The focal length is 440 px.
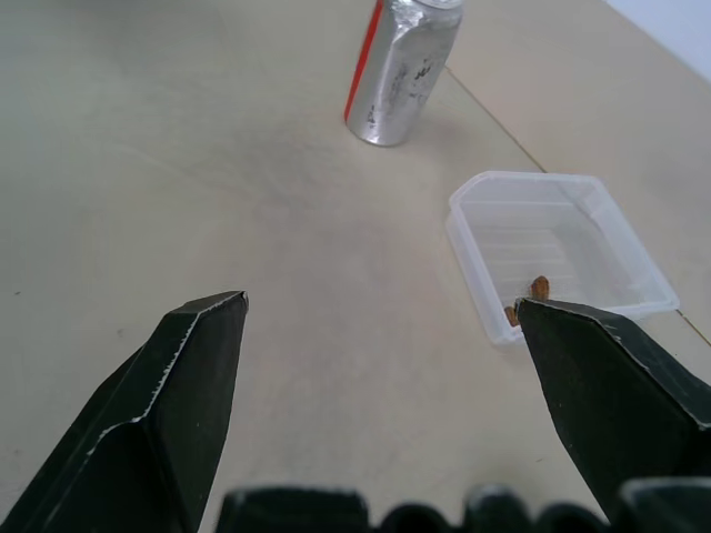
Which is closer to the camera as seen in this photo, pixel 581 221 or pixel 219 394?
pixel 219 394

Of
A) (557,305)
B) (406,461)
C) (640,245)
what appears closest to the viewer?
(557,305)

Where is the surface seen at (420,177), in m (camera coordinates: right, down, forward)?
(0.062, -0.070, 0.353)

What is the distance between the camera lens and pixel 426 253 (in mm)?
307

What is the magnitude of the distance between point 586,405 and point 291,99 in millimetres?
347

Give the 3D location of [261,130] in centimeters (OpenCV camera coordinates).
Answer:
(-6.4, -10.3, 33.7)

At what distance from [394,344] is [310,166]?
0.15 metres

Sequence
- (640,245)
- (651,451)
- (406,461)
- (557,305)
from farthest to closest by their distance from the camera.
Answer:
(640,245) → (406,461) → (557,305) → (651,451)

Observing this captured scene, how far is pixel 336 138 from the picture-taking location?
13.93 inches

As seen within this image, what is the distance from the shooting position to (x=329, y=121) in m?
0.36

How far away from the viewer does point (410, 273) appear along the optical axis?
29.4 cm

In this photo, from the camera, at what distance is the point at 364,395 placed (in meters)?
0.24

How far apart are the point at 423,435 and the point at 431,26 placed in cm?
24.7

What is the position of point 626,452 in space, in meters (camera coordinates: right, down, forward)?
(0.044, 0.030, 0.067)

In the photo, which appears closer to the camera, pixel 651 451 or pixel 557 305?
pixel 651 451

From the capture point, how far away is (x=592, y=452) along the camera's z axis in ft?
0.24

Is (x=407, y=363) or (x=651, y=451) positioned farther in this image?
(x=407, y=363)

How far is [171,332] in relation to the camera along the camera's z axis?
7.1 cm

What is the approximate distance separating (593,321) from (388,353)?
7.33 inches

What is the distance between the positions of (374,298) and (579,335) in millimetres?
199

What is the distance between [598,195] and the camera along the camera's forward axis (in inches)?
12.84

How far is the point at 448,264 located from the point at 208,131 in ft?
0.65

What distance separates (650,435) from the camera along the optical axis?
0.204ft
